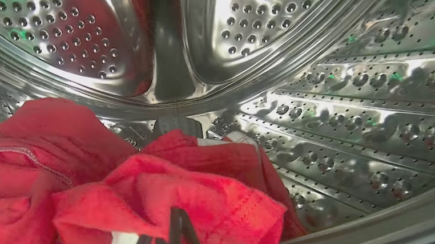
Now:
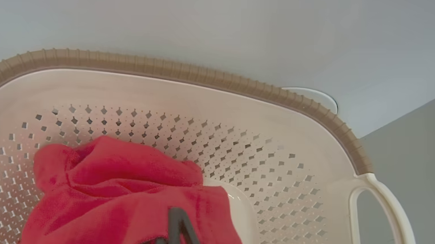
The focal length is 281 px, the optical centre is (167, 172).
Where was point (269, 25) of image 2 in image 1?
out of view
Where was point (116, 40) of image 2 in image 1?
out of view
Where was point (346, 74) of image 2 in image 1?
out of view
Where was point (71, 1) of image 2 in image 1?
out of view
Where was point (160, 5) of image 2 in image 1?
out of view
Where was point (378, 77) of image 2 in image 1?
out of view
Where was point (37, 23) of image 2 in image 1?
out of view
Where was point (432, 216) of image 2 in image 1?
out of view
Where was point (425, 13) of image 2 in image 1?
out of view
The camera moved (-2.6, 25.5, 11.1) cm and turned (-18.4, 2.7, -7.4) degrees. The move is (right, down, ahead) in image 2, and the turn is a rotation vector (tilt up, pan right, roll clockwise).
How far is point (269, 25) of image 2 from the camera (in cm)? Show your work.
Same point in image 1: out of view, so can't triangulate
Depth by eye ≈ 19.4 cm
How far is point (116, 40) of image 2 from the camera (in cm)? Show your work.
Same point in image 1: out of view, so can't triangulate
Depth by eye ≈ 21.8 cm
